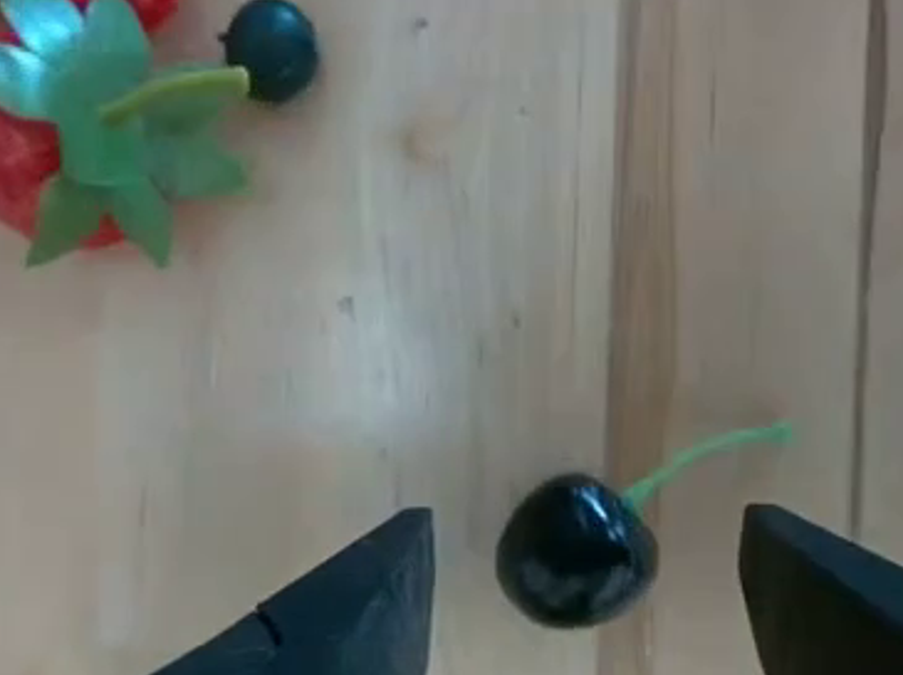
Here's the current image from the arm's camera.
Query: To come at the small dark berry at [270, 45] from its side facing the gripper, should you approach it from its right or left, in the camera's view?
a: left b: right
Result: b: right
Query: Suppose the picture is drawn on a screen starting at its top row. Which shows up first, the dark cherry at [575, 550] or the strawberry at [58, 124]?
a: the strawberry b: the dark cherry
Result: a: the strawberry
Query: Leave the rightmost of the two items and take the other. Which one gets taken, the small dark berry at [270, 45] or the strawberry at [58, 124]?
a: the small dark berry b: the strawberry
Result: b: the strawberry
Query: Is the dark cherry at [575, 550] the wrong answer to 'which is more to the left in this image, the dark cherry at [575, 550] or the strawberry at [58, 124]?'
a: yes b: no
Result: a: yes
